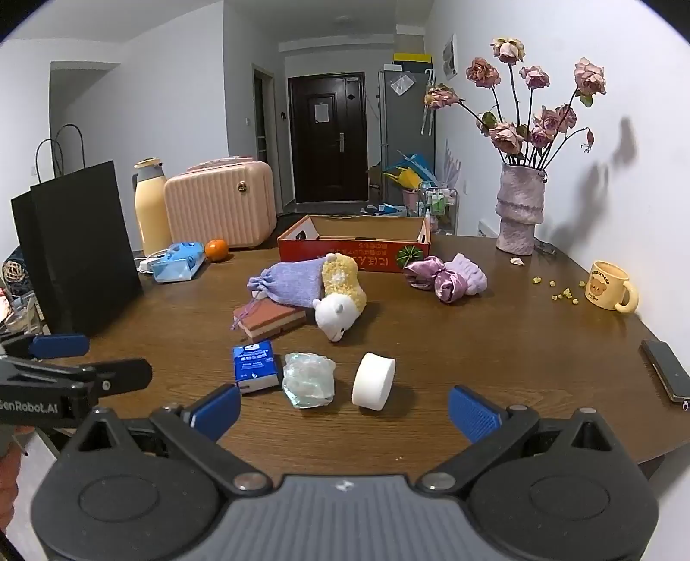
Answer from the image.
The picture puts the surface at 437,80 at a depth of 94.6 inches.
distance from the surface at 446,44 to the surface at 210,404 is roughly 112.0 inches
The extra depth of the surface at 468,300 over the surface at 210,404 is 18.4 inches.
As far as I can tell, the surface at 574,170 is 27.3 inches from the camera.
In this image, the surface at 446,44 is behind the surface at 323,322 by roughly 52.4 inches.
The surface at 496,90 is at a depth of 46.8 inches.
The distance separating the surface at 323,322 and the surface at 574,170 is roughly 33.7 inches.
